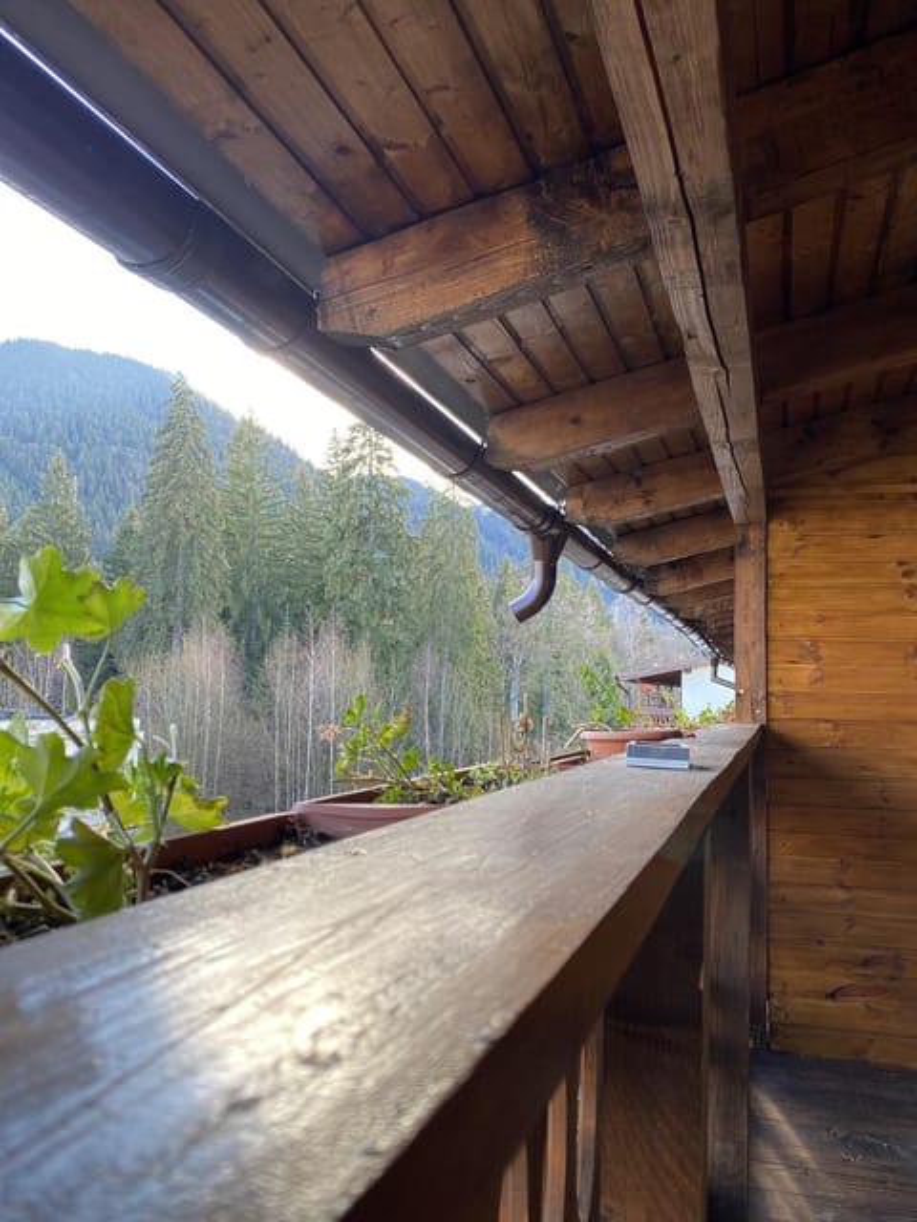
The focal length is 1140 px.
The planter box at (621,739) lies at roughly 300 cm from the camera.
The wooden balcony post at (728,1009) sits 240 cm from the camera.
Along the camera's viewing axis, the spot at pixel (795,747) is 330 cm out.
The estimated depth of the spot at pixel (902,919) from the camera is 317 cm.
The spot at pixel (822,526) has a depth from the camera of 336 cm.
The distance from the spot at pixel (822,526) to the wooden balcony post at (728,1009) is 153 cm.
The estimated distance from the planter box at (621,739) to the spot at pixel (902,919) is 97 cm.
